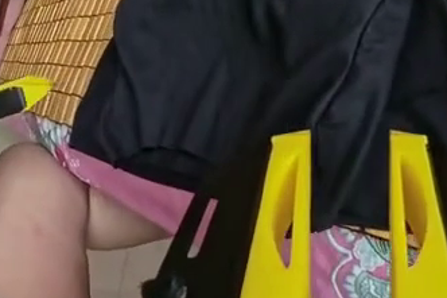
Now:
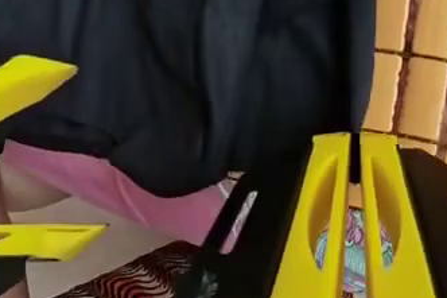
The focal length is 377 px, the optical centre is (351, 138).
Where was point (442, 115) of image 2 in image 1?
out of view
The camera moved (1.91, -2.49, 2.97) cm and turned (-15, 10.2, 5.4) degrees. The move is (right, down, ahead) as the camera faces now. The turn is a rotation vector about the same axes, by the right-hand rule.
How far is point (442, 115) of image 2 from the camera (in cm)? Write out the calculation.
Match in image 1: out of view, so can't triangulate
Depth ~ 17.1 cm
